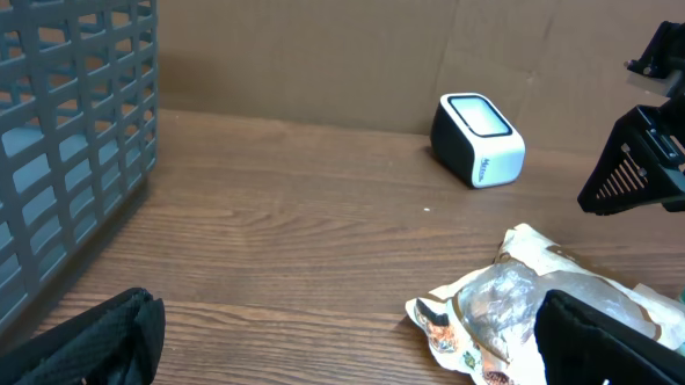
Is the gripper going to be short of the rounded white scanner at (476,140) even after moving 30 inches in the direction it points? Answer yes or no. no
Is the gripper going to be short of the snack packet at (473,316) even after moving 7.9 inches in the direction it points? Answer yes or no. no
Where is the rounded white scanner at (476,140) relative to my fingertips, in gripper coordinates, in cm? right 17.5 centimeters, down 9.4 centimeters, forward 37.5 centimeters
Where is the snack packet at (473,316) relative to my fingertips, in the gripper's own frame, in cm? right 10.4 centimeters, down 14.6 centimeters, forward 13.8 centimeters
